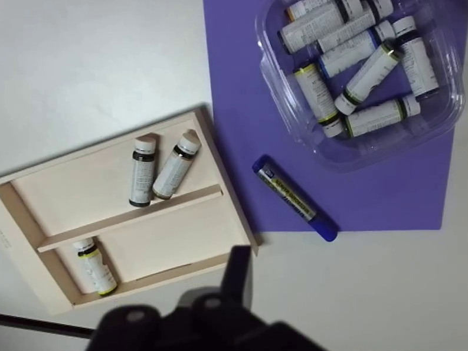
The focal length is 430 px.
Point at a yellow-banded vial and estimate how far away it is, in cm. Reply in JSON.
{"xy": [97, 269], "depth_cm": 52.7}
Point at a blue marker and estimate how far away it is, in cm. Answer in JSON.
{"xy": [297, 199], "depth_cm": 48.6}
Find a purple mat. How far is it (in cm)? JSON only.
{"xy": [399, 201], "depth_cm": 50.3}
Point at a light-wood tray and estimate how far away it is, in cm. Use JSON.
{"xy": [81, 183], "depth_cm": 50.3}
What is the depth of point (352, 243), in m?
0.529
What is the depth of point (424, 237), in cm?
52.3
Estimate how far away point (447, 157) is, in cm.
48.0
